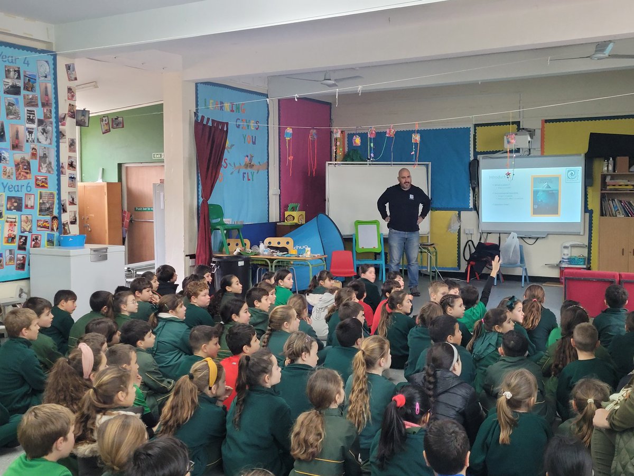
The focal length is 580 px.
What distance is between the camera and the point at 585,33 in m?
4.88

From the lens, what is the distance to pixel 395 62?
19.5 ft

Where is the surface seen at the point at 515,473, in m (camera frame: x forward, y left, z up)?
(2.36, -0.81, -0.96)

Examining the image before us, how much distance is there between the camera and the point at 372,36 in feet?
19.2

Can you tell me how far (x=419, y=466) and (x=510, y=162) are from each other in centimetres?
758

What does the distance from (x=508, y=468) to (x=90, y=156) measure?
8.82 m

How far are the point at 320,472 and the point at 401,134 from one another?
813 cm

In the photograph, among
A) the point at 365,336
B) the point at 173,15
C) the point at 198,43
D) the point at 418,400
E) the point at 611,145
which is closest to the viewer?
the point at 418,400

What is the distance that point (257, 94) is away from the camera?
8328 mm

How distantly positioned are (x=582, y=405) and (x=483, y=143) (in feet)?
23.7

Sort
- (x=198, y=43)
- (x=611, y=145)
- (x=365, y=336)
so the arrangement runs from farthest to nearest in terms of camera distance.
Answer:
(x=611, y=145) > (x=198, y=43) > (x=365, y=336)

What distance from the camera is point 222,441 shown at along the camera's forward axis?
2736 millimetres

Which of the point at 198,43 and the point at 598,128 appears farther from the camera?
the point at 598,128

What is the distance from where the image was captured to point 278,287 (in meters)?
5.04

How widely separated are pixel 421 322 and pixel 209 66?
4438 mm

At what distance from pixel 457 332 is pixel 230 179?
5200 mm

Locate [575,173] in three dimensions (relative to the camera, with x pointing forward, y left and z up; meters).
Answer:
(8.48, -3.76, 0.94)

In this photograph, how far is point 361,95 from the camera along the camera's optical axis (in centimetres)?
985

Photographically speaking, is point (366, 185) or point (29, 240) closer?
point (29, 240)

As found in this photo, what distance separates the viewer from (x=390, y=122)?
9820 millimetres

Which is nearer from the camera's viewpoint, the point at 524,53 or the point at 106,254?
the point at 106,254

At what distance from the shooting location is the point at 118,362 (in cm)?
278

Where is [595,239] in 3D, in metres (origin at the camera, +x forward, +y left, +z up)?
(8.41, -4.03, -0.03)
